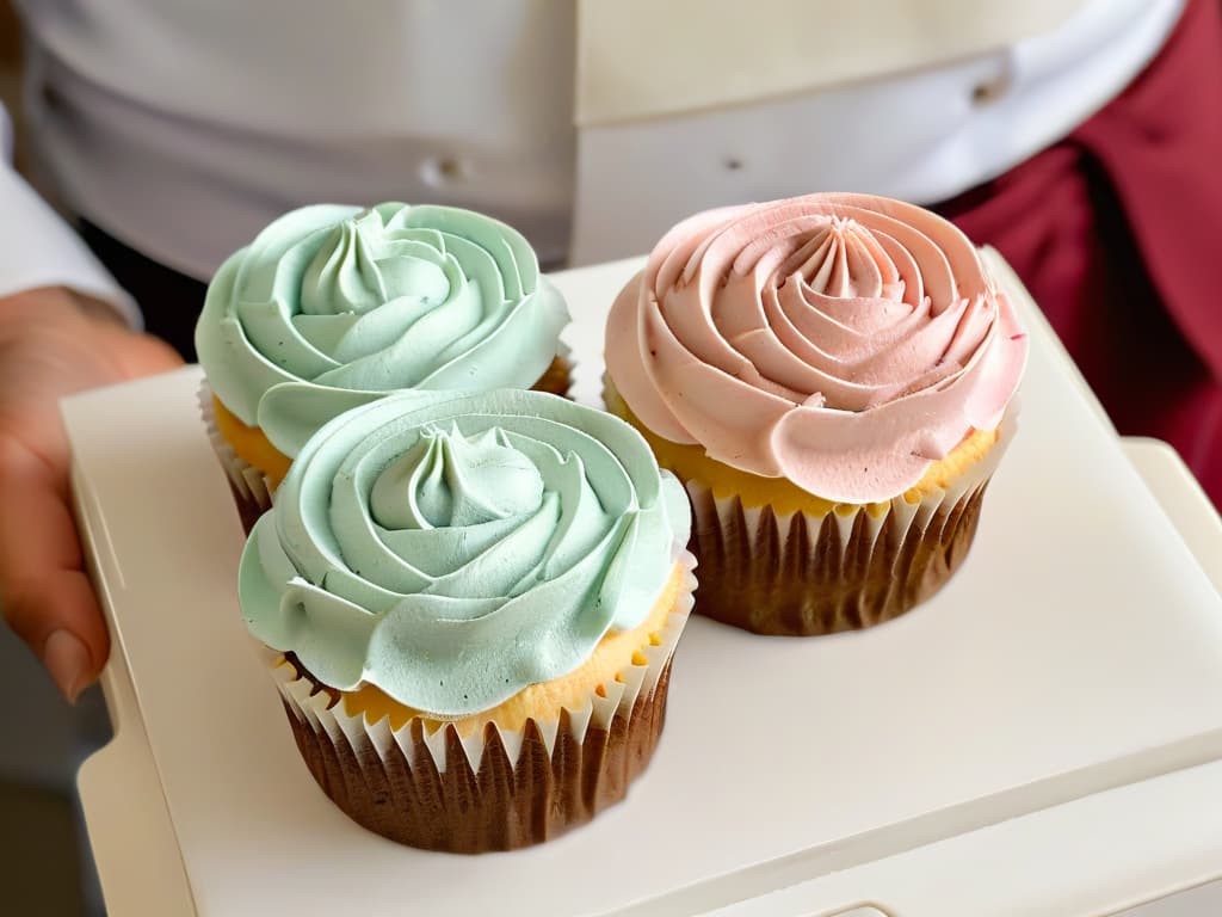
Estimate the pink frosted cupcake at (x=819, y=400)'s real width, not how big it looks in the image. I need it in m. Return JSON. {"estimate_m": 0.074}
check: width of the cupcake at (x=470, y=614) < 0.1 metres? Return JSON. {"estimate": true}
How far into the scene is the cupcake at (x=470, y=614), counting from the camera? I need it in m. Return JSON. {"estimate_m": 0.357}
